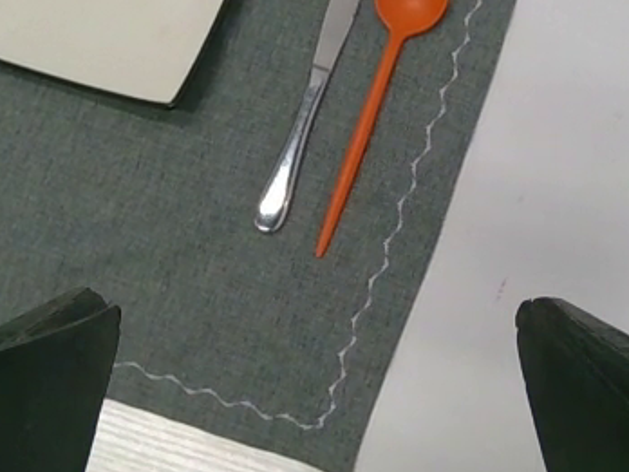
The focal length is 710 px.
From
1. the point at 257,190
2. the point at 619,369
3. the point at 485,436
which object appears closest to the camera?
the point at 619,369

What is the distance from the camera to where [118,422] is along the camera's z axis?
1.267ft

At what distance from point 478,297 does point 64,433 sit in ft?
0.941

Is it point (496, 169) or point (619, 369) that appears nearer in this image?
point (619, 369)

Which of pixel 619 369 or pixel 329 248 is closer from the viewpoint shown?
pixel 619 369

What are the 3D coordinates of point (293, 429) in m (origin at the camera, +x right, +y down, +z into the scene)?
(-0.011, 0.102, 0.377)

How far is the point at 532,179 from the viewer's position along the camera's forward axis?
1.258 feet

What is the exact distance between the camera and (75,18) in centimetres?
40.5

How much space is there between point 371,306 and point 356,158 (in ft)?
0.265

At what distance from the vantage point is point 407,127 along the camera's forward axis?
39.1cm

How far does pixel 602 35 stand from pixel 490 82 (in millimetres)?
69

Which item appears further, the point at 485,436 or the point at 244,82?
the point at 244,82

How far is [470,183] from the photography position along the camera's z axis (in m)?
0.386

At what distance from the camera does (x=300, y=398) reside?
0.379 m

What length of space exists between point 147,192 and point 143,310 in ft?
0.215

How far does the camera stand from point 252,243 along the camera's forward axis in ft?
1.283

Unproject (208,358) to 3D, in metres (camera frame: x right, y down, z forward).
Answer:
(-0.057, 0.066, 0.386)

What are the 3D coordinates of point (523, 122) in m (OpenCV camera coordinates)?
(0.115, -0.063, 0.388)

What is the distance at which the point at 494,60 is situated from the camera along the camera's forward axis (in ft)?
1.283

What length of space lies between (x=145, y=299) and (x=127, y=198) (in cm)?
5.8

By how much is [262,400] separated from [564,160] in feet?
0.684

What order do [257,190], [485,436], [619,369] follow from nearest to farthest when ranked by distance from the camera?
[619,369] → [485,436] → [257,190]

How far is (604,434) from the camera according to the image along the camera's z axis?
0.344 feet
